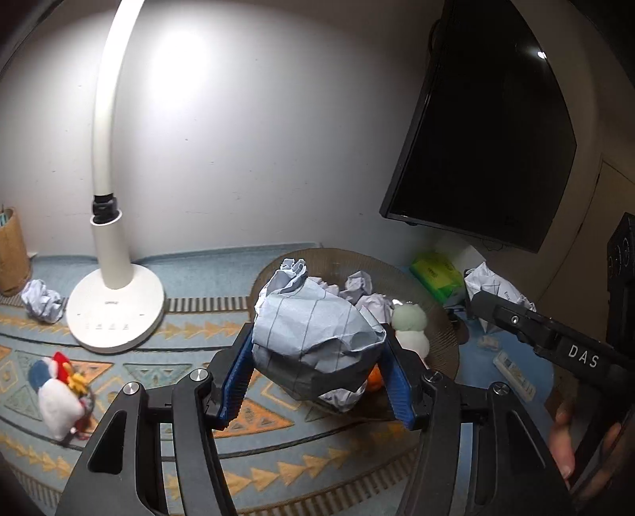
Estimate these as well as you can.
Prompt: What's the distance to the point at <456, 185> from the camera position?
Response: around 32.0 centimeters

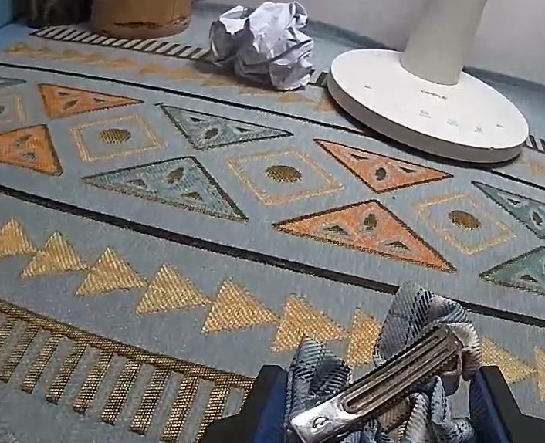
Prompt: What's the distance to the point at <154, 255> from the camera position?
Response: around 19.3 centimeters

